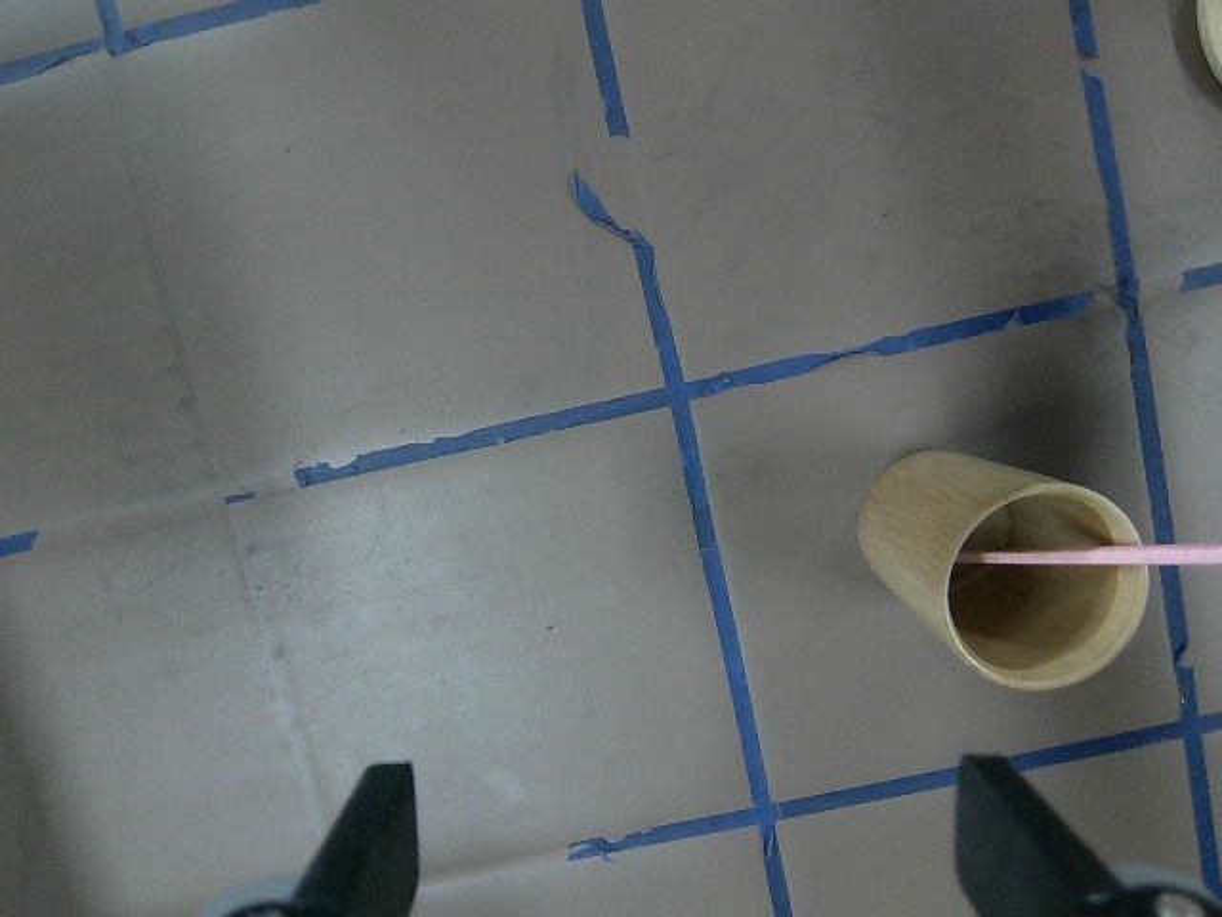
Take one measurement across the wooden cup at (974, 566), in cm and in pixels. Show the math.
True span ≈ 13.7 cm
Opposite edges: (860, 532), (1142, 616)
Apparent span = √((1142 - 860)² + (616 - 532)²) = 294 px
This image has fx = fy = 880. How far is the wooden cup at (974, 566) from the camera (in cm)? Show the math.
Distance = focal length × true span / apparent span = 880 × 13.7 / 294 = 41.0 cm
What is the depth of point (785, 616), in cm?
47.8
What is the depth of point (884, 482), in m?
0.456
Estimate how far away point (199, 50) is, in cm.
44.8
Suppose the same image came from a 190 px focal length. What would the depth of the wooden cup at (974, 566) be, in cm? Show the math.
Distance = focal length × true span / apparent span = 190 × 13.7 / 294 = 8.9 cm
